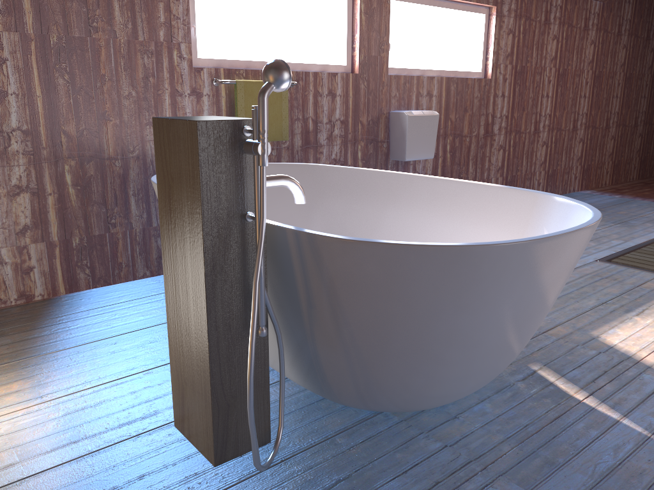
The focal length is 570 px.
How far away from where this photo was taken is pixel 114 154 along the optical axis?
2997mm

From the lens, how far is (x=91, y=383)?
205 cm

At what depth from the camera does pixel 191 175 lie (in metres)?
1.41

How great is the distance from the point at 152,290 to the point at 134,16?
1431mm

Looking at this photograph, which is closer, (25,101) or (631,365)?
(631,365)

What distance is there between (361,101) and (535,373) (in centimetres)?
246

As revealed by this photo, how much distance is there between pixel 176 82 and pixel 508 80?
3172 mm

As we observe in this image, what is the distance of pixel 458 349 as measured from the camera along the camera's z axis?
1.62 m

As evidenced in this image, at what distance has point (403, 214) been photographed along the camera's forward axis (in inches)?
107

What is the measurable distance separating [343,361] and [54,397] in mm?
1039

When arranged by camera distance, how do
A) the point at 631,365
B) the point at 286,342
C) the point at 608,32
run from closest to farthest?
1. the point at 286,342
2. the point at 631,365
3. the point at 608,32

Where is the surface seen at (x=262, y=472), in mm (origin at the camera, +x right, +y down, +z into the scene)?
(-180, 631, 1570)

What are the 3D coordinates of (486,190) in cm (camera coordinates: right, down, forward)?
(68, -23, 240)

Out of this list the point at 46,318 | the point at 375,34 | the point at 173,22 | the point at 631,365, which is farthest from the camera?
the point at 375,34

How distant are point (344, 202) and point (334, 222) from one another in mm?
121

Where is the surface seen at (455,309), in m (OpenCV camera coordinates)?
(0.34, 0.17, 1.52)

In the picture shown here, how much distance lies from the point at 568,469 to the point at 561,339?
0.94m

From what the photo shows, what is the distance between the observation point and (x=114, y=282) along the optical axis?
10.3 ft

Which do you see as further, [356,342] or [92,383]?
[92,383]

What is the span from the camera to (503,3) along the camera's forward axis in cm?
480

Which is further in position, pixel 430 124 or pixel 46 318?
pixel 430 124

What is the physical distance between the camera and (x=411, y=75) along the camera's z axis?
14.4ft

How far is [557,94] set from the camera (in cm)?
562
